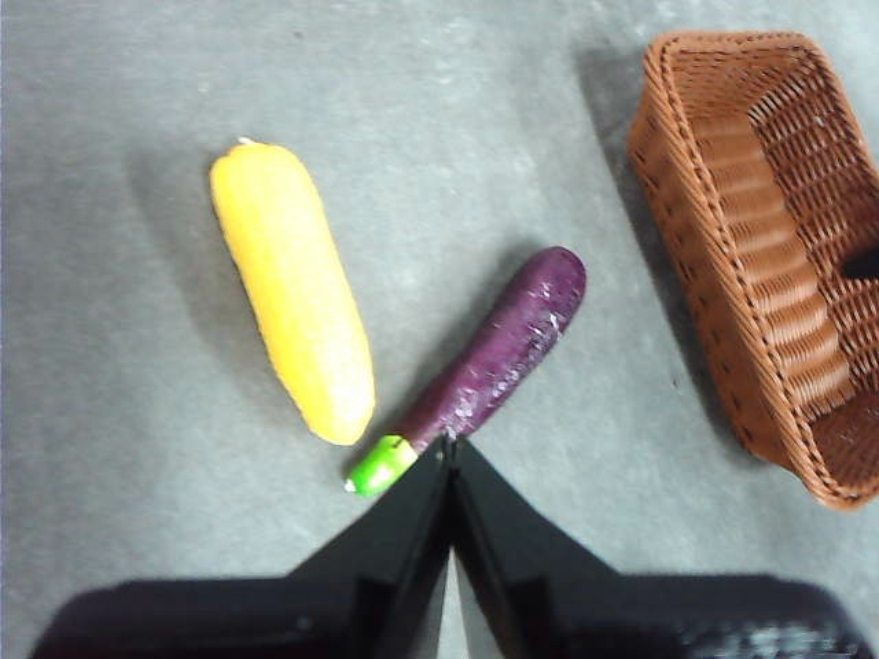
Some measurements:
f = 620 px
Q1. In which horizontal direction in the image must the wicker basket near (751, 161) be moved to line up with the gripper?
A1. left

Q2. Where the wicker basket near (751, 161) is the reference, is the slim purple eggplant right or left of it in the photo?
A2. left

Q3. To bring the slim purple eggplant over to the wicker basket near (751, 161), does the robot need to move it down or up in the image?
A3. up

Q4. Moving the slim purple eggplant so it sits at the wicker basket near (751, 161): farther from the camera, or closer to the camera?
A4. farther

